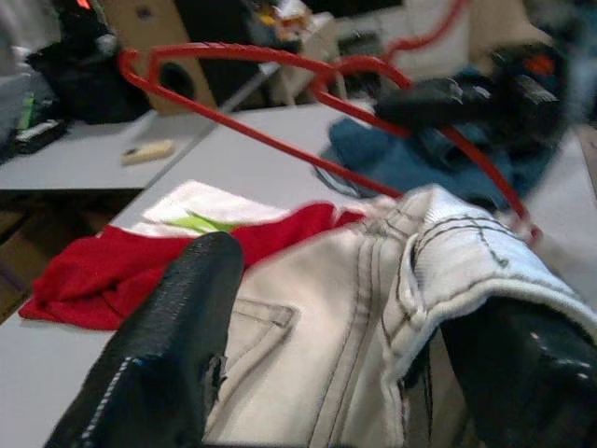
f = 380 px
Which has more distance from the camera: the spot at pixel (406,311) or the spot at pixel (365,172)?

spot at pixel (365,172)

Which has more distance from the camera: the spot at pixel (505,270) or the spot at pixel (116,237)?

spot at pixel (116,237)

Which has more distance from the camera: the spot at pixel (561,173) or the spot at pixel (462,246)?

spot at pixel (561,173)

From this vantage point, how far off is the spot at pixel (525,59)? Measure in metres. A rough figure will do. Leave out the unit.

0.21

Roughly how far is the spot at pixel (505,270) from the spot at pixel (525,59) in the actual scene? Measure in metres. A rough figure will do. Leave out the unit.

0.20

